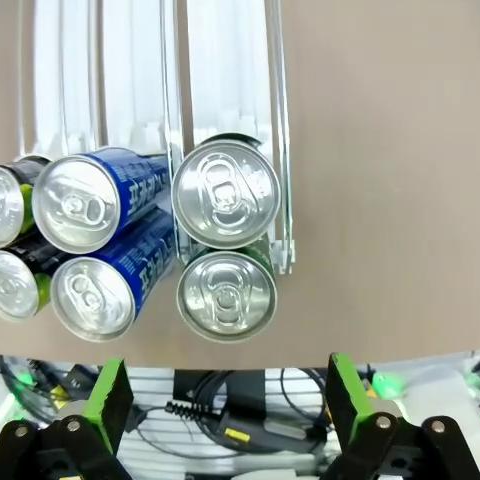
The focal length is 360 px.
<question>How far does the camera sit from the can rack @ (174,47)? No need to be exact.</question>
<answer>I'd estimate 27 cm.</answer>
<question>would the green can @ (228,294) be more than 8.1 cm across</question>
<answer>No</answer>
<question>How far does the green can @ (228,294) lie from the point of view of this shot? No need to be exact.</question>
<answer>19 cm.</answer>
